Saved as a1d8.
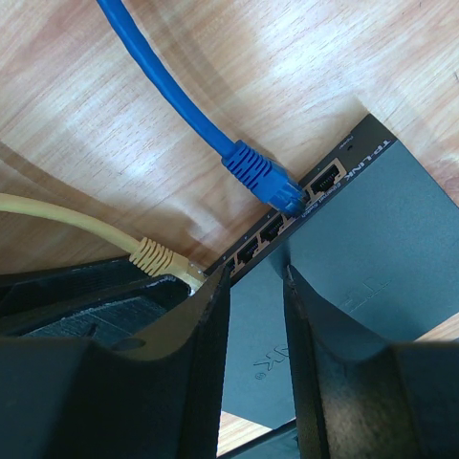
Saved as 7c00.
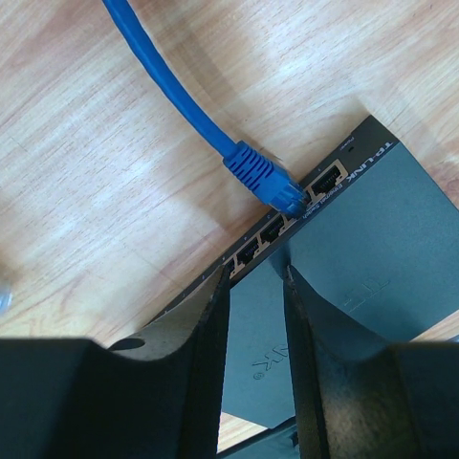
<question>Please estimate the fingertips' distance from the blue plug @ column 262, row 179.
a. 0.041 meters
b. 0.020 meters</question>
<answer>a. 0.041 meters</answer>
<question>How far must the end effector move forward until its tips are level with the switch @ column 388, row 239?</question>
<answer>0.009 meters</answer>
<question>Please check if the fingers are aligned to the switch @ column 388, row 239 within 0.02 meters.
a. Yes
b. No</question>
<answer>b. No</answer>
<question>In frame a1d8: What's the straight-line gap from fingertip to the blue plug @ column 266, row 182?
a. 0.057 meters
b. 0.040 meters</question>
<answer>b. 0.040 meters</answer>
